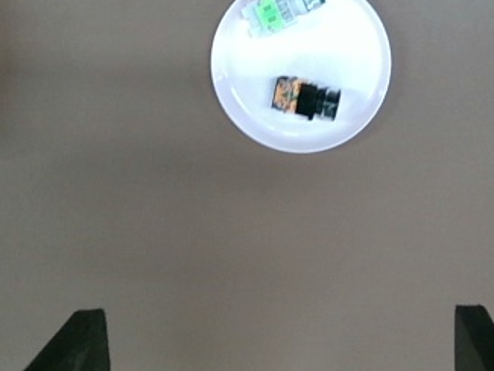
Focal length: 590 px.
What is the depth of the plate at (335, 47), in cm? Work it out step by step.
True span: about 18.4 cm
Edge pixels: (212, 63), (389, 63)
Span in pixels = 389 - 212 = 177 px
Depth = focal length * true span / span in pixels = 590 * 18.4 / 177 = 61.3 cm
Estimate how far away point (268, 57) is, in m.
0.619
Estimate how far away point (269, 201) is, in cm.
64.7
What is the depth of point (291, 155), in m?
0.639
